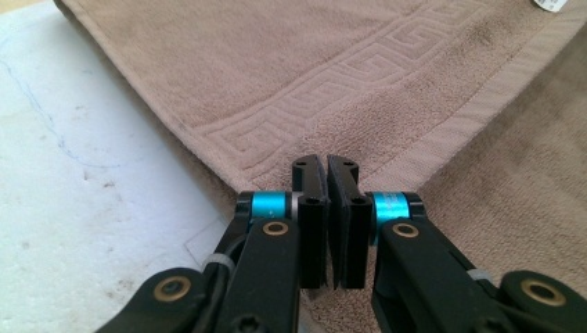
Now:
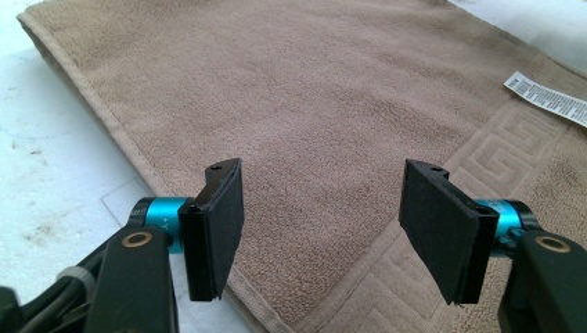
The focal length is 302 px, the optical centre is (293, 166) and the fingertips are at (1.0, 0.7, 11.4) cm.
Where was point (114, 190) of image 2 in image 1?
[197, 234]
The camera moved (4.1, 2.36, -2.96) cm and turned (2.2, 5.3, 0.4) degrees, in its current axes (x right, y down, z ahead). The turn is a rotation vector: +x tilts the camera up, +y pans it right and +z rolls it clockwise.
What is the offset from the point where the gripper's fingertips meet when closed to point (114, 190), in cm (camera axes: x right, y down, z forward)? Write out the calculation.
In image 1: (197, 234)
Lens distortion: small
Corrected for the turn = (197, 234) rotated by (-2.2, -5.3, -0.4) degrees = (165, 250)
Shift in y = 250 - 190 = 60 px
Pixels from centre = 250 - 166 = 84 px
Depth = (focal length * move down - pixels from centre * move ahead) / shift = (302 * 2.36 - 84 * (-2.96)) / 60 = (712.72 - (-248.64)) / 60 = 961.36 / 60 = 16.0 cm
Right of the camera = (x - centre x) * depth / focal length = (114 - 293) * 16.0 / 302 = -9.5 cm
Down from the camera = (y - centre y) * depth / focal length = (190 - 166) * 16.0 / 302 = 1.3 cm
Offset = (right, down, depth) - fingertips = (-9.5, 1.3, 16.0) - (1.0, 0.7, 11.4) = (-10.5, 0.6, 4.6) cm
Is that point where the fingertips would close? no
